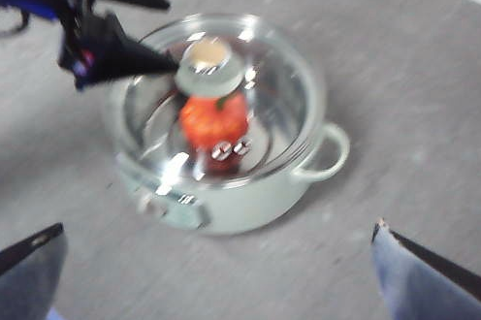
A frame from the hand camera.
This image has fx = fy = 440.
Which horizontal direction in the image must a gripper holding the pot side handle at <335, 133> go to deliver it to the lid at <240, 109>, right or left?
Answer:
left
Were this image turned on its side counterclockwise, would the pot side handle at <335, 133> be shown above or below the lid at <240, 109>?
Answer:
above
